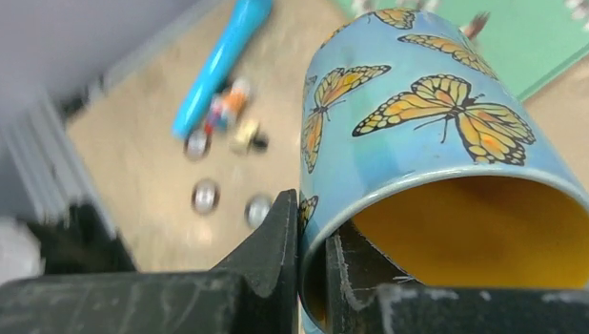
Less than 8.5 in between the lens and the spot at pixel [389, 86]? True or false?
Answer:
true
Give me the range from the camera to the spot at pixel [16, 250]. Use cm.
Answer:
I'd estimate 40.2 cm.
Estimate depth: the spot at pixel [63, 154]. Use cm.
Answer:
Somewhere near 62.4 cm.
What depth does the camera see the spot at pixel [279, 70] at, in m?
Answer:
I'd estimate 0.568 m.
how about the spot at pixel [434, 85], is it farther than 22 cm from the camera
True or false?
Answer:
false
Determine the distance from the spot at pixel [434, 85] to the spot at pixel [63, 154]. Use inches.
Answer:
My estimate is 24.9 in.
